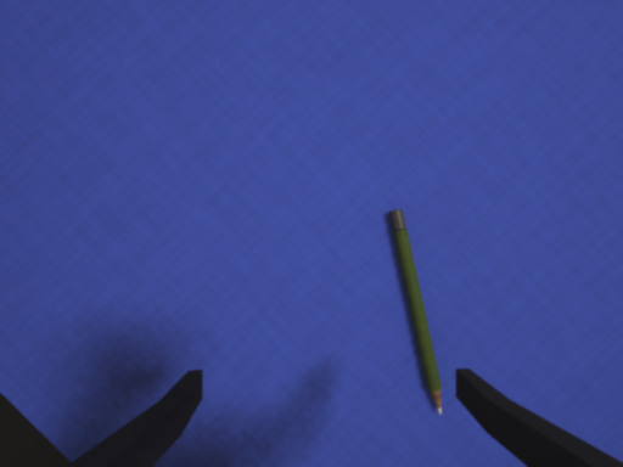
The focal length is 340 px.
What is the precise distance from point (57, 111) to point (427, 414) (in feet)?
1.09

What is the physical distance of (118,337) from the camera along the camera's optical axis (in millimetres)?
235

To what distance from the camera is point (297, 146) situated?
0.24m

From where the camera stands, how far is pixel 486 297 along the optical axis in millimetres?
243

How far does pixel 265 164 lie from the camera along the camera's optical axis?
0.24 metres

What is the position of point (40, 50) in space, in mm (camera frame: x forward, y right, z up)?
(232, -184, 125)

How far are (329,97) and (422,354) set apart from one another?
0.19 m

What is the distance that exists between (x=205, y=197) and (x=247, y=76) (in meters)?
0.09

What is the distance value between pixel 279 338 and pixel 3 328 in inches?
7.39

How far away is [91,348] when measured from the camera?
23.4 centimetres

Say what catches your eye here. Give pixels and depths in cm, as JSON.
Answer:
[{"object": "pen", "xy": [416, 305], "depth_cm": 23.2}]

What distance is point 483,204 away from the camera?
243 millimetres

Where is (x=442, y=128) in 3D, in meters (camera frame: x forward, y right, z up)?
(0.242, 0.093, 0.075)

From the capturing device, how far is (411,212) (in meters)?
0.24

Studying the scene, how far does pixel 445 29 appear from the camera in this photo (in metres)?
0.24
